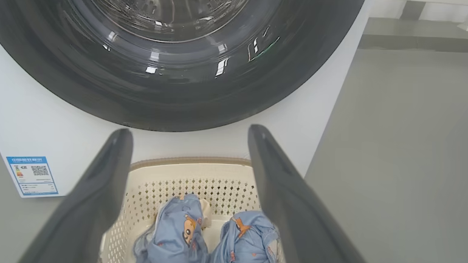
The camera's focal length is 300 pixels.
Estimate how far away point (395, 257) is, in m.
0.573
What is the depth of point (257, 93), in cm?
45.8
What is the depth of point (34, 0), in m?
0.366
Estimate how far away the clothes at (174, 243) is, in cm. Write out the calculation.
Real span ≈ 12.4 cm
Endpoints: (134, 243), (205, 243)
Span in pixels = 205 − 134 = 71 px
Depth = focal length × real span ÷ span in pixels = 300 × 12.4 ÷ 71 = 52.4 cm
